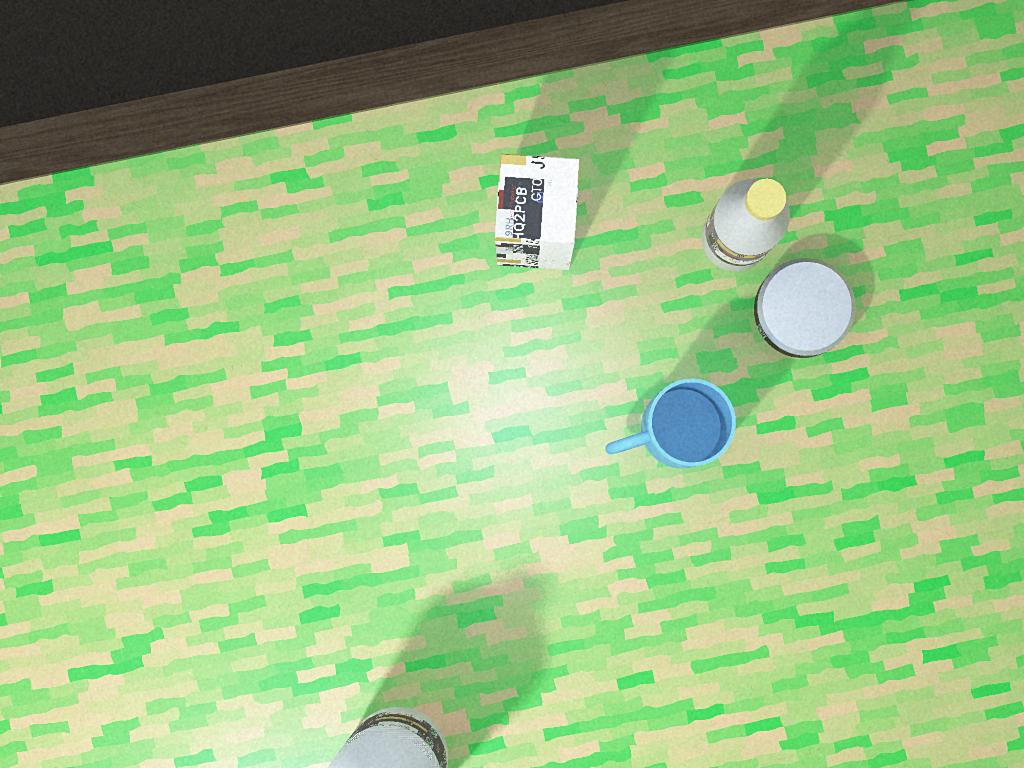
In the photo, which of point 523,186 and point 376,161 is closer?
point 523,186

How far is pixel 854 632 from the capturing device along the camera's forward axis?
1803 millimetres

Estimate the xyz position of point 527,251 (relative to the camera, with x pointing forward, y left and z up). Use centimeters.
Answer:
(171.2, -1.3, 11.0)

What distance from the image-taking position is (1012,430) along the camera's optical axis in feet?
5.949

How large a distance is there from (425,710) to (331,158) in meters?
0.492

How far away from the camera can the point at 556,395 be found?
1817mm

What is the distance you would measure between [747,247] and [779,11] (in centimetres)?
116.3

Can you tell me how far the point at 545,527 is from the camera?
181.0 cm

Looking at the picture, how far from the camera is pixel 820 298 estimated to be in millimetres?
1786

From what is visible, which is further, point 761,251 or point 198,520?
point 198,520

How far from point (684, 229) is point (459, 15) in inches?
36.46

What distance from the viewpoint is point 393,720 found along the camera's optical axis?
1.683 meters

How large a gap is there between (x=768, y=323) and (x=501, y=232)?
11.03 inches

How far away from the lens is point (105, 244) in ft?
5.992

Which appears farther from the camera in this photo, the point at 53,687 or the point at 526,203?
the point at 53,687

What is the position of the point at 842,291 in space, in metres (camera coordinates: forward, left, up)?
(1.786, -0.285, 0.080)

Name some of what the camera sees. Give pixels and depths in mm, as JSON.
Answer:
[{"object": "can", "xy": [804, 308], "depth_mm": 1785}, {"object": "mug", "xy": [684, 425], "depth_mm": 1811}]

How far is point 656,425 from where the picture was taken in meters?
1.811
